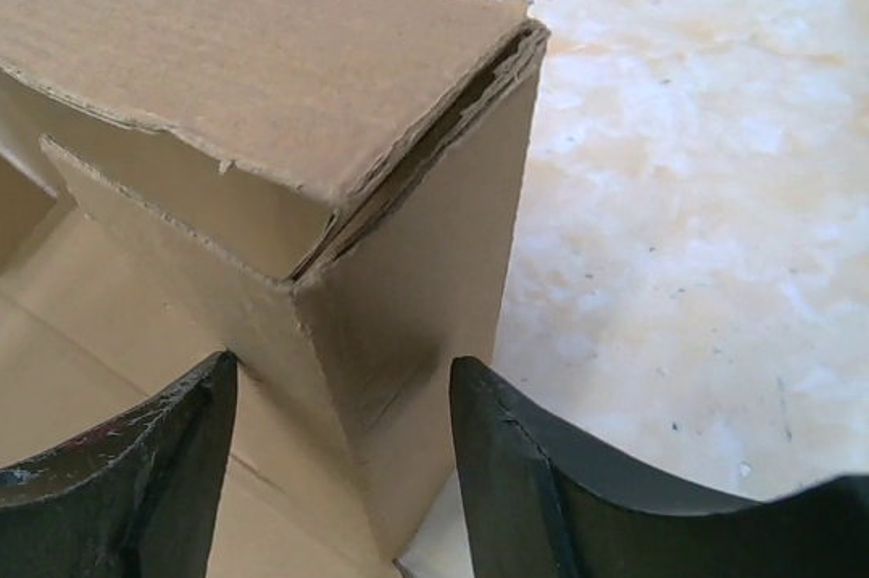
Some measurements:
- forward reach from the fingertips to the box at (208, 31) (centimetres): 3
- lateral correction for the box at (208, 31) (centimetres; count left as positive): 2
